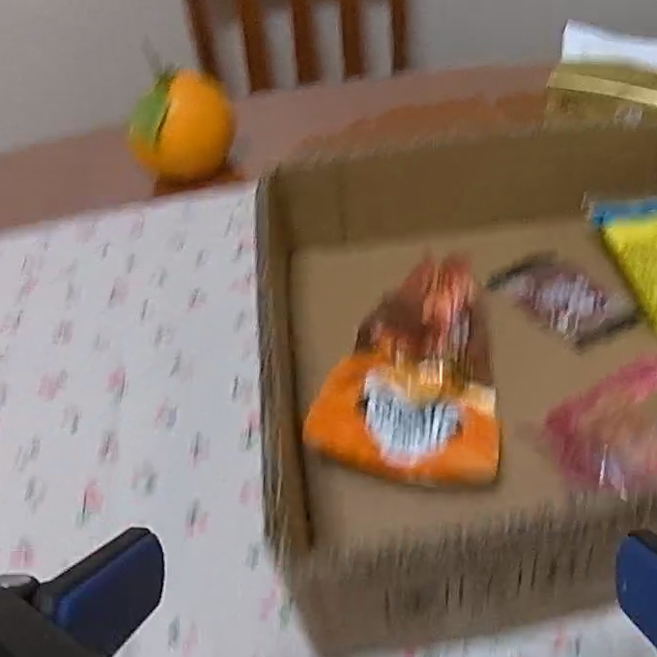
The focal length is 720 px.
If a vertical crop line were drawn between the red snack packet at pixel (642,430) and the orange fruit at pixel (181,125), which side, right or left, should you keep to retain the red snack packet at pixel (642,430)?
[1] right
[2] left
1
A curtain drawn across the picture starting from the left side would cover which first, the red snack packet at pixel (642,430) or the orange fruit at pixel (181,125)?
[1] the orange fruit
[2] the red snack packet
1
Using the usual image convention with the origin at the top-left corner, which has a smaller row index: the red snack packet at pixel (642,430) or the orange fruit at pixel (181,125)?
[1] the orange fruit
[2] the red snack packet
1
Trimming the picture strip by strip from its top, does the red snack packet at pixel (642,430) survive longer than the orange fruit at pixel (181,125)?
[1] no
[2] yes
2
